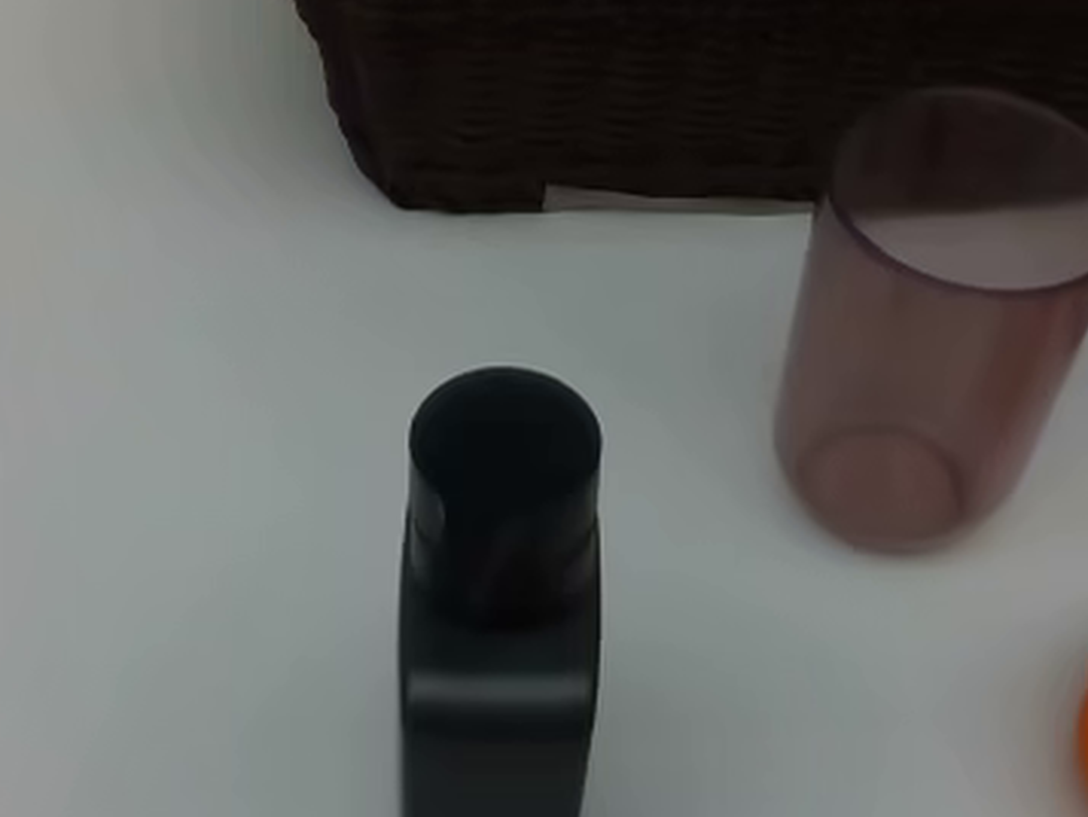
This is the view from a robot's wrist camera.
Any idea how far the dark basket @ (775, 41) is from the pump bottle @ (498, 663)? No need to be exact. 245 mm.
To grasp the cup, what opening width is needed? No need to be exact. 63 mm.
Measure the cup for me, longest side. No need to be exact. 114 mm.
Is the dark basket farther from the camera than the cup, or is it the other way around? The dark basket.
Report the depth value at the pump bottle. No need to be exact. 297 mm.
